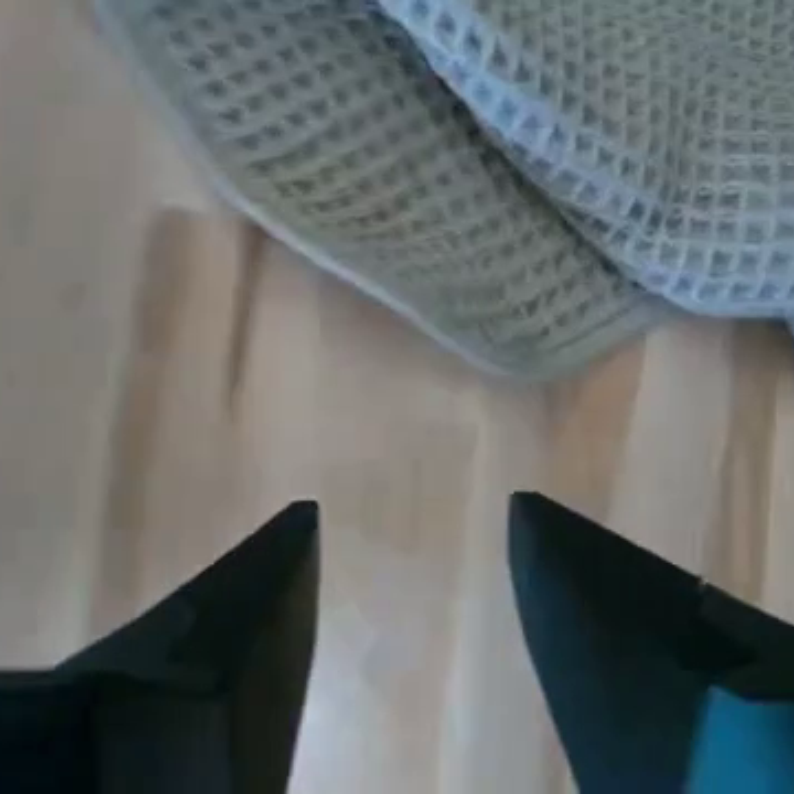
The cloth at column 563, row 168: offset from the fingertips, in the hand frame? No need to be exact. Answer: right by 39mm, then up by 50mm, then forward by 86mm
